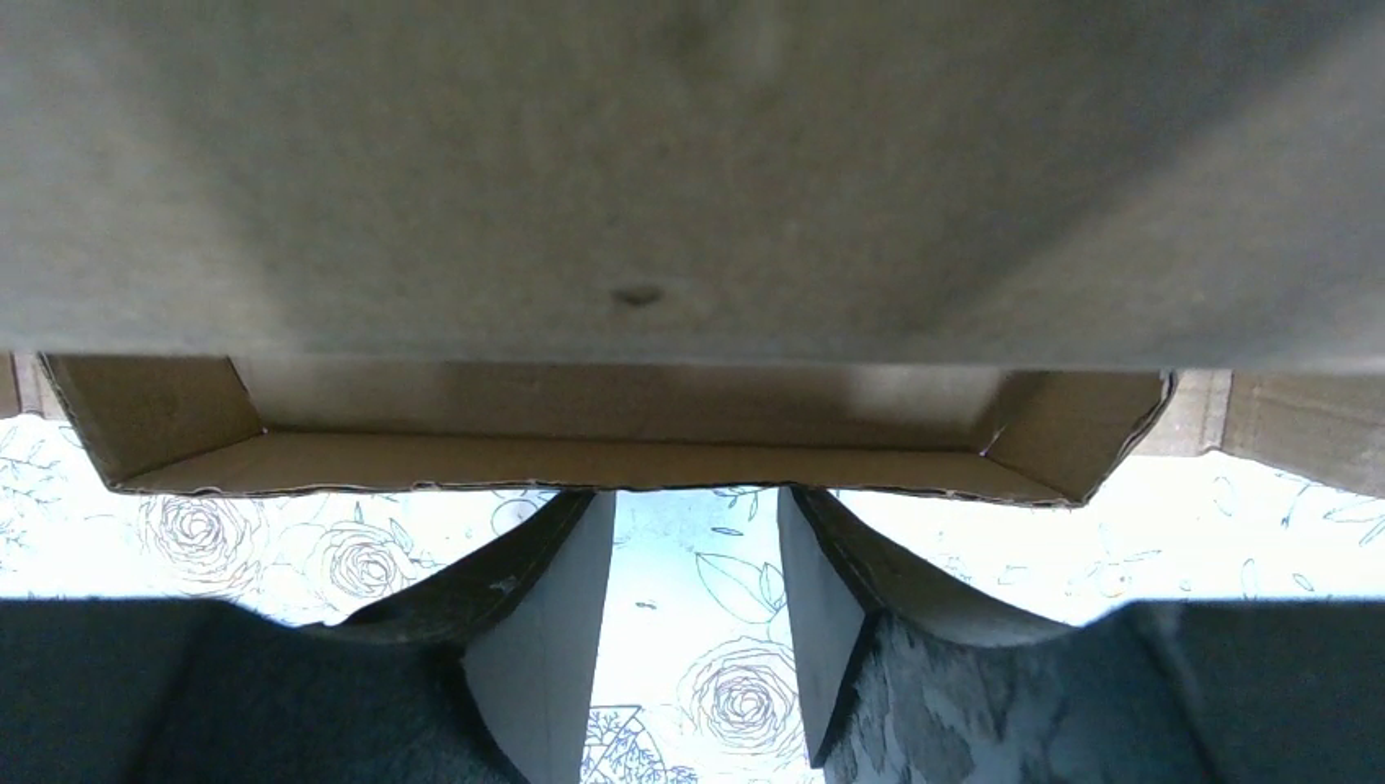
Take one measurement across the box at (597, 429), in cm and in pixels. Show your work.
Physical span ≈ 20.6 cm
Opposite edges: (73, 423), (1141, 436)
Apparent span = √((1141 − 73)² + (436 − 423)²) = 1068 px
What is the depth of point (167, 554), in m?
0.177
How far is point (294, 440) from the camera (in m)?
0.165
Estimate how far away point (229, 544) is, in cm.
17.6
